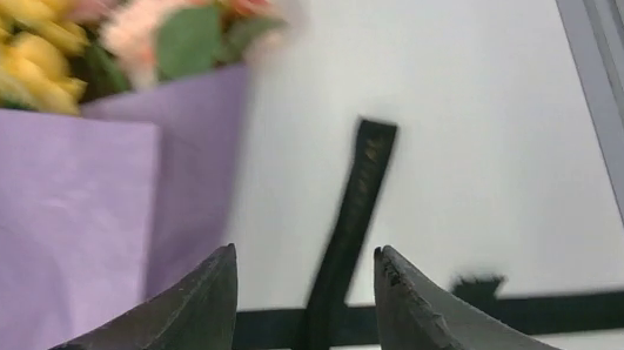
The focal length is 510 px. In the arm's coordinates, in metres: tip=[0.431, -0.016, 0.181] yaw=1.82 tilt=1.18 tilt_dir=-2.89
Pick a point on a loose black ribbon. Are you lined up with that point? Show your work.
Loose black ribbon: pixel (348, 209)
Going straight down, the gripper lands at: (311, 303)
Error right in the picture ~ 0.024 m
Error up in the picture ~ 0.057 m
Picture right, in the arm's axes = (cos(yaw), sin(yaw)) = (cos(1.82), sin(1.82)) = (-0.247, 0.969)
Picture up, in the arm's axes = (-sin(yaw), cos(yaw)) = (-0.969, -0.247)
Move = error right * picture right + error up * picture up = 0.024 * (-0.247, 0.969) + 0.057 * (-0.969, -0.247) = (-0.061, 0.009) m
Goal = tip + move = (0.431, -0.016) + (-0.061, 0.009) = (0.370, -0.007) m
Distance to move = sqrt((-0.061)**2 + 0.009**2) = 0.062 m
Lined up (within 0.02 m)? 0.062 >= 0.02, so no
